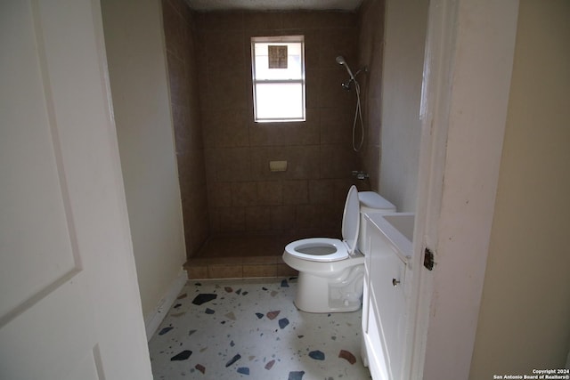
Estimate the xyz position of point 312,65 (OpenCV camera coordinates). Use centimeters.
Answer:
(28, -131, 258)

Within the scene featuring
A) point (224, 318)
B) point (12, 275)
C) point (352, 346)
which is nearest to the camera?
point (12, 275)

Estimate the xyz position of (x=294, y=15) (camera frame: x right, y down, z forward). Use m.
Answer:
(0.09, -1.75, 2.47)

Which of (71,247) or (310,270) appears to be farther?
(310,270)

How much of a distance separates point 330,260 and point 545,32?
1399 millimetres

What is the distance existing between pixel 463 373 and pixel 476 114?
64 centimetres

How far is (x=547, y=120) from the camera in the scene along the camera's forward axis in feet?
1.75

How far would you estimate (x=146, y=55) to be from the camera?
5.47 feet

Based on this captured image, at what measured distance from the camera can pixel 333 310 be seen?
176 cm

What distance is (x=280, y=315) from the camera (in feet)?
5.74

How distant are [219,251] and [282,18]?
2449mm

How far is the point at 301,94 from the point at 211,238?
6.33 ft

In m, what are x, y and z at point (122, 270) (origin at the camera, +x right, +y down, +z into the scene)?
(-0.39, 0.19, 0.59)

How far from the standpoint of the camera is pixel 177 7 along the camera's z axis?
2115mm

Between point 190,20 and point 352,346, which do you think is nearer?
point 352,346

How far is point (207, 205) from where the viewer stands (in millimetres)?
2852

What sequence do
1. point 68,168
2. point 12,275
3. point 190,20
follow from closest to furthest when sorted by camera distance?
point 12,275
point 68,168
point 190,20

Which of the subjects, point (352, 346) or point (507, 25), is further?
point (352, 346)

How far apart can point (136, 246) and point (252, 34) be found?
7.43 feet

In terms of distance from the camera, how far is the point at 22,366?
357mm

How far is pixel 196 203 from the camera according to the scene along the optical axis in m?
2.50

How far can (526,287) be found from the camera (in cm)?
60

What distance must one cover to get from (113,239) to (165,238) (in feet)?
4.74
